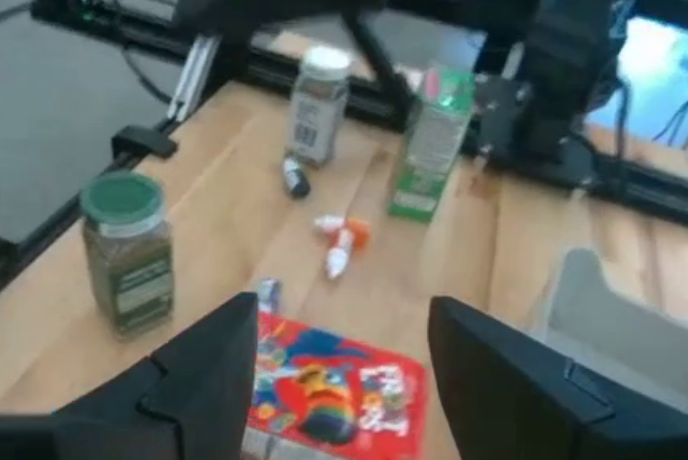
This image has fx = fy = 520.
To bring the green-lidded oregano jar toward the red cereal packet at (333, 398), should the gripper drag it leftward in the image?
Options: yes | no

no

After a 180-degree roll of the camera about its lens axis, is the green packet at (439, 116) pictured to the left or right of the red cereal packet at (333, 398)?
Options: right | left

left

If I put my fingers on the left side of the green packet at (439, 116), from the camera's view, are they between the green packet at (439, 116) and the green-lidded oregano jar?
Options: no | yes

yes

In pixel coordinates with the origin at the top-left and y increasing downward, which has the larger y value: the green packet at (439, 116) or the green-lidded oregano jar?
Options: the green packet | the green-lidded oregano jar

the green-lidded oregano jar

